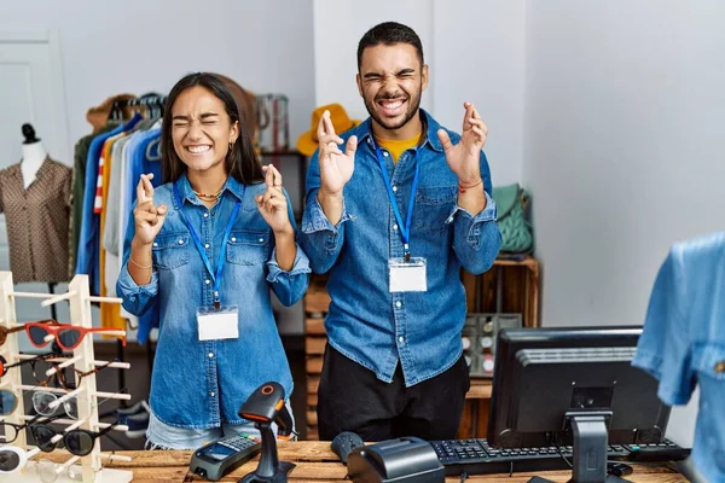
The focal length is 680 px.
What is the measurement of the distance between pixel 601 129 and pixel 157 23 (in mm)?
3316

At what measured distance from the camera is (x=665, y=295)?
1041 millimetres

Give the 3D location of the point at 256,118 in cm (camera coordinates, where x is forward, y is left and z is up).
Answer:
(432, 67, 78)

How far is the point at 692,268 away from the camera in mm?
994

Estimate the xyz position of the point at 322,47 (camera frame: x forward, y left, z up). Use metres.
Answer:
(3.53, 0.21, 1.01)

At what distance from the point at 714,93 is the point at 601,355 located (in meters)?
0.75

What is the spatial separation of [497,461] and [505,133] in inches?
84.4

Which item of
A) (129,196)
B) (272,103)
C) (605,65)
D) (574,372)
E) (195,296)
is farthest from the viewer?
(272,103)

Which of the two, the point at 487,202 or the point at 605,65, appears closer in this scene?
the point at 487,202

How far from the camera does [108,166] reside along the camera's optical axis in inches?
123

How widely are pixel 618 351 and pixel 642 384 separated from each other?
0.10 meters

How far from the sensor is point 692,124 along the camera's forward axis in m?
1.73

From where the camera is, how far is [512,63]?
333 cm

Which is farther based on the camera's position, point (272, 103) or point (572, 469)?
point (272, 103)

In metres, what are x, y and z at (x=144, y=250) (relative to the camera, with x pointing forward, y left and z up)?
(1.73, 0.56, -0.02)

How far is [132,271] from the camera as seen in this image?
1.77 metres

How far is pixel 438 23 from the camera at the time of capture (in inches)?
130

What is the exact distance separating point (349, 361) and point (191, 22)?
3368mm

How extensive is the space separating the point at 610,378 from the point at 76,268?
2728mm

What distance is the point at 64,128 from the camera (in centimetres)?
468

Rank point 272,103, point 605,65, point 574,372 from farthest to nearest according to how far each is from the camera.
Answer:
point 272,103, point 605,65, point 574,372

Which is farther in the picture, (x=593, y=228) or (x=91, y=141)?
(x=91, y=141)

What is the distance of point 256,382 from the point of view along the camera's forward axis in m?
1.84
